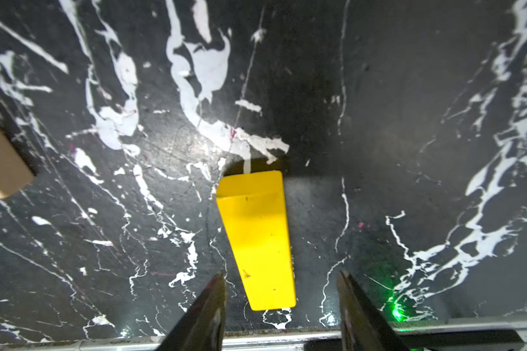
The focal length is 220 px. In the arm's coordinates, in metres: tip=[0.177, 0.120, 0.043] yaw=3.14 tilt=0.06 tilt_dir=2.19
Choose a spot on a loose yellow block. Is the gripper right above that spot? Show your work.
Loose yellow block: at (257, 233)
Where the gripper would land: (284, 250)
Offset right in the picture: about -0.013 m
Offset up in the picture: about 0.012 m
Picture right, in the arm's axes = (cos(yaw), sin(yaw)) = (cos(3.14), sin(3.14)) = (-1.000, 0.002)
Picture up, in the arm's axes = (-sin(yaw), cos(yaw)) = (-0.002, -1.000)
Move = offset right * picture right + offset up * picture up = -0.013 * (-1.000, 0.002) + 0.012 * (-0.002, -1.000) = (0.013, -0.012) m
New position = tip + move = (0.177, 0.120) + (0.013, -0.012) = (0.190, 0.108) m
Distance to move = sqrt(0.013^2 + (-0.012)^2) = 0.018 m
Lined up (within 0.02 m)? 0.018 < 0.02, so yes
